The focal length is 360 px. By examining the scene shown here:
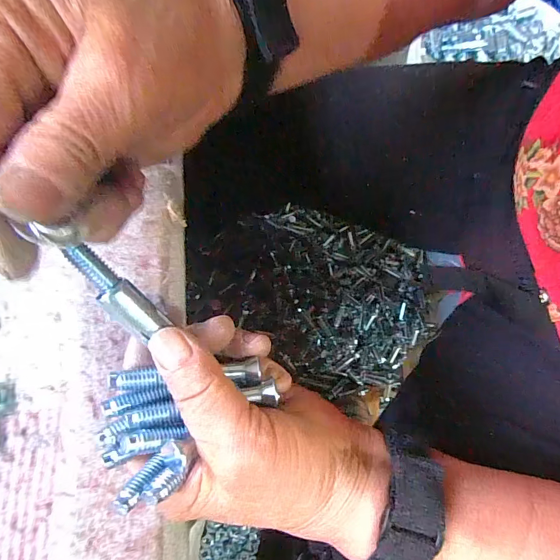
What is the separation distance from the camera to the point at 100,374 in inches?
7.09

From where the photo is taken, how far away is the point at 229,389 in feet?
0.436

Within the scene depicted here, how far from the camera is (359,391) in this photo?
594mm

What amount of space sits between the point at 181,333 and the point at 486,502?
0.499ft

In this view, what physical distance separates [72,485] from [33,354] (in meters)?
0.067

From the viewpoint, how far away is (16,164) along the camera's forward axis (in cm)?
11.5

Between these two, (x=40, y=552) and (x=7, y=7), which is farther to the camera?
(x=40, y=552)

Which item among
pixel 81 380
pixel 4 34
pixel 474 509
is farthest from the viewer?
pixel 81 380

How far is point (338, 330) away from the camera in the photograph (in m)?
0.571

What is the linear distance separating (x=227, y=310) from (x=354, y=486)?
47.2cm

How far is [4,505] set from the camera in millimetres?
167

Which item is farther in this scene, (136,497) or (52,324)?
(52,324)

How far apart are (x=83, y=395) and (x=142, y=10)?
0.511 ft

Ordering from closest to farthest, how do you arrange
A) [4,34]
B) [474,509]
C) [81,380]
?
[4,34] < [474,509] < [81,380]

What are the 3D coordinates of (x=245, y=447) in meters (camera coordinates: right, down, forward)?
(-0.011, 0.059, 0.122)

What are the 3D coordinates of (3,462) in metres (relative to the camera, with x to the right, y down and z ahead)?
(-0.127, 0.087, 0.173)

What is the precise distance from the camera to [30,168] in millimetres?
115

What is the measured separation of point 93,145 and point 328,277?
49.3 centimetres

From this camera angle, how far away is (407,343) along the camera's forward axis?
62.5 cm

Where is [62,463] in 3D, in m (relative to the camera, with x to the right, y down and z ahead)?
(-0.097, 0.085, 0.166)

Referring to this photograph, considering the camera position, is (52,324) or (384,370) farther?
(384,370)

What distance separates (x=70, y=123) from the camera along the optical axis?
11.7 cm

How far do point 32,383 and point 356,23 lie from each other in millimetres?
241
